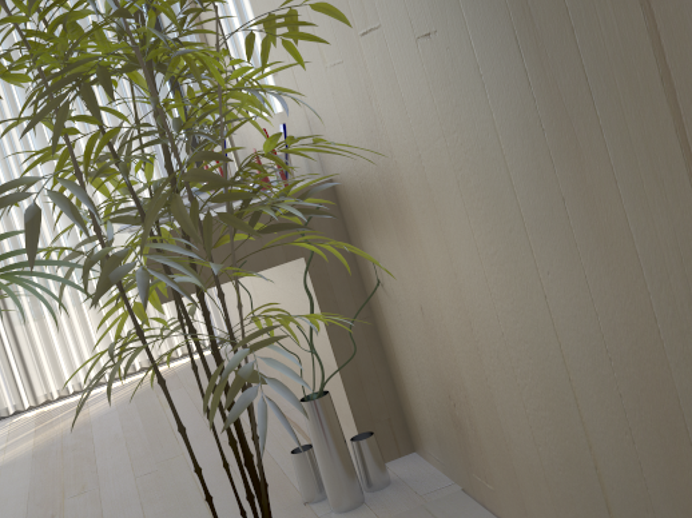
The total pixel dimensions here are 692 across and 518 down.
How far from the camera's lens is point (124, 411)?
4.86 metres

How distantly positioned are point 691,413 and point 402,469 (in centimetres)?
164

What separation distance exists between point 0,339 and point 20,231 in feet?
11.8

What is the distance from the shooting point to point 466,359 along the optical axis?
2463 mm

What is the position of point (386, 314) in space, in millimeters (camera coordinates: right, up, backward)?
(104, -140, -3024)

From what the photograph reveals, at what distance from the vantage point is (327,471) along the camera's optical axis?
9.60 ft

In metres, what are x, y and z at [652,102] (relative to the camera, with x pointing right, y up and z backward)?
(0.36, 0.18, -1.37)

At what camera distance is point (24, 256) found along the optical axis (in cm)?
534

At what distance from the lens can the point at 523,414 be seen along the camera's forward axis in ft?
7.30

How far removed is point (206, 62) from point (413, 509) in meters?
1.42

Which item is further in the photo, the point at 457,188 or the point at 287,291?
the point at 287,291

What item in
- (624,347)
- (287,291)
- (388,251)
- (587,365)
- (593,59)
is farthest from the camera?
(287,291)

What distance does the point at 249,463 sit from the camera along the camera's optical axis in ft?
6.73

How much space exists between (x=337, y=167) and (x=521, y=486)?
3.31 ft

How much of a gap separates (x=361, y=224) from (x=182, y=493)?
1.07 metres

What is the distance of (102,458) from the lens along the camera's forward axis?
4209mm

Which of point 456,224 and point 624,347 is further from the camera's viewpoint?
point 456,224

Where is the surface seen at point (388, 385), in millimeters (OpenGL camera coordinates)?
(113, -337, -3199)

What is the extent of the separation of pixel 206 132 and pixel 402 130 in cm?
63

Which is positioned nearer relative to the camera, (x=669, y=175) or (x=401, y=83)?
(x=669, y=175)

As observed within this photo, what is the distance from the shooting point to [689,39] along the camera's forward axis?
125 cm

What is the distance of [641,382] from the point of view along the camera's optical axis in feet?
5.47

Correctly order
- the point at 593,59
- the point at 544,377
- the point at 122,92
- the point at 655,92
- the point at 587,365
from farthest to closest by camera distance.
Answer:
1. the point at 122,92
2. the point at 544,377
3. the point at 587,365
4. the point at 593,59
5. the point at 655,92
